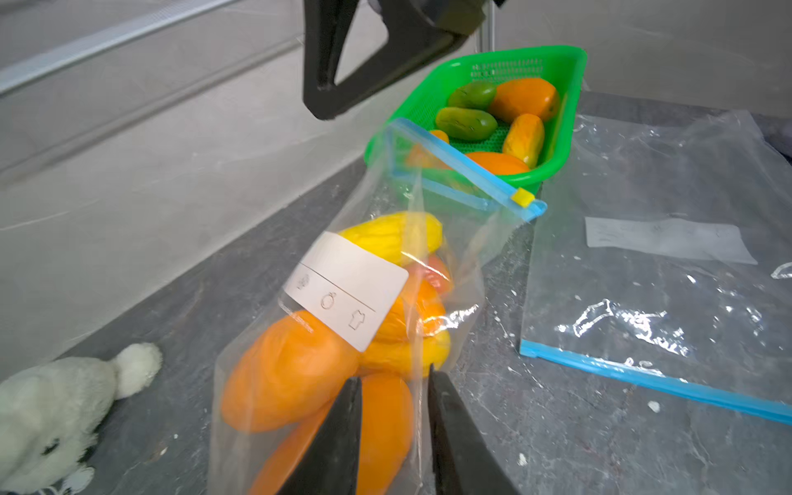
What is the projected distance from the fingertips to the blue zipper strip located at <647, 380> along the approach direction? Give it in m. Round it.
about 0.09 meters
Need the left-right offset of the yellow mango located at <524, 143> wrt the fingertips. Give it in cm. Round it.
19 centimeters right
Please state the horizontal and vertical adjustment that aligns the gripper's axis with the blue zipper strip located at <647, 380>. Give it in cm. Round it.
21 centimeters right and 12 centimeters down
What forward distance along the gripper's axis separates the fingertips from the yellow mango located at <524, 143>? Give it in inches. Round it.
about 14 inches
